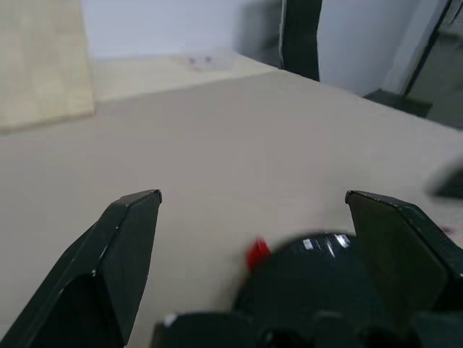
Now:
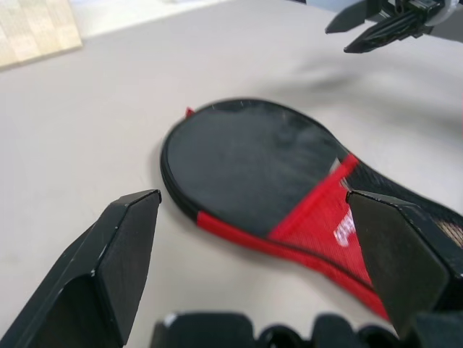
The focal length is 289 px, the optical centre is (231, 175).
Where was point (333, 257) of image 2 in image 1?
out of view
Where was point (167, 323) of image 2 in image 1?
on the gripper
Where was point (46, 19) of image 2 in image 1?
[57, 83]
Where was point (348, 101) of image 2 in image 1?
hidden
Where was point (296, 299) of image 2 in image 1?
out of view
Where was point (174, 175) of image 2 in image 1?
out of view
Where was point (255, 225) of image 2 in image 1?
out of view
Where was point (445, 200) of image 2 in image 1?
out of view
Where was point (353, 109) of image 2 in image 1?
hidden
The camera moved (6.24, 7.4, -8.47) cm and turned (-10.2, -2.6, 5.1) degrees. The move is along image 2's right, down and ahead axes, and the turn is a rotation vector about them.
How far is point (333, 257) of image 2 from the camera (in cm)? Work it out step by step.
Match in image 1: out of view, so can't triangulate
Estimated depth ~ 19.5 cm
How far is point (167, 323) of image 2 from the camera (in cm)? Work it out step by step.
Match in image 1: it moves with the camera, so can't triangulate
Estimated depth ~ 5.3 cm
